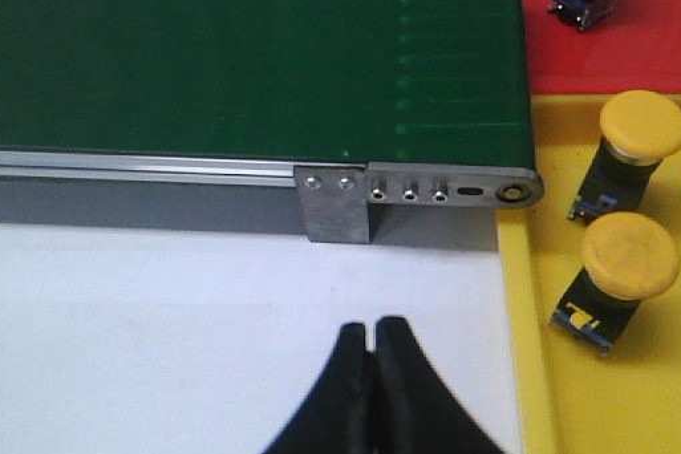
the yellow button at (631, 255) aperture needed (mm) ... 37
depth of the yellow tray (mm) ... 295
